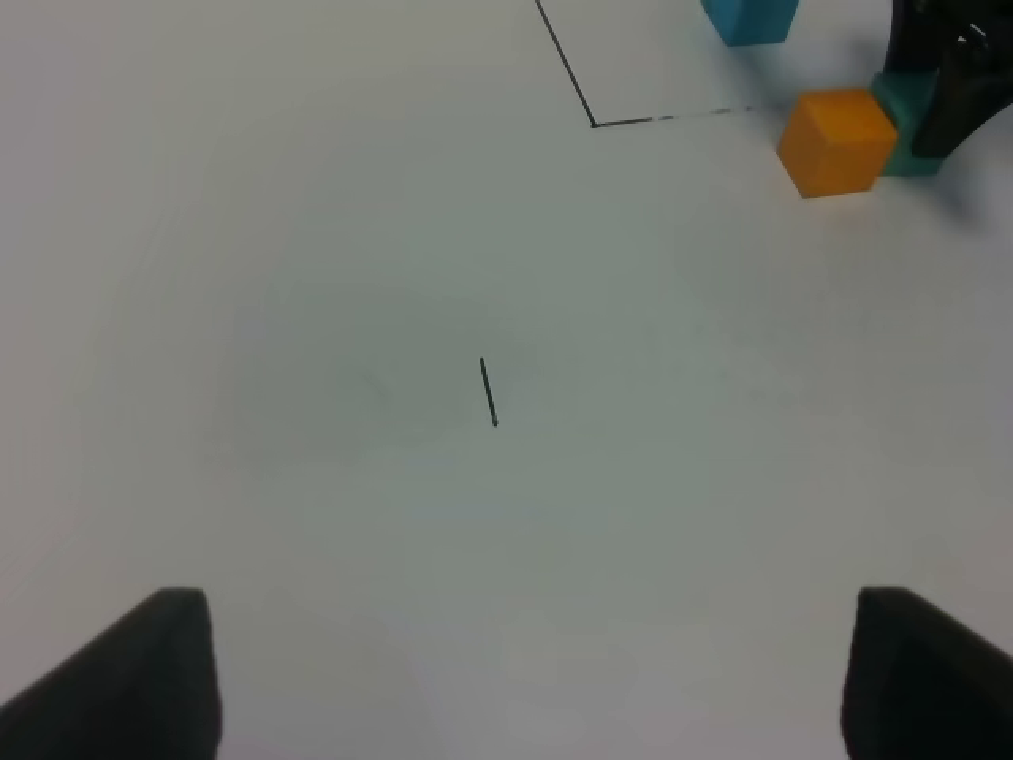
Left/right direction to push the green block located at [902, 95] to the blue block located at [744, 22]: left.
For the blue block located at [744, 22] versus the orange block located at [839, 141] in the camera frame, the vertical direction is up.
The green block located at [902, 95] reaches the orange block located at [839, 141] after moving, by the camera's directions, 3.7 centimetres to the left, 2.7 centimetres down and 1.3 centimetres back.
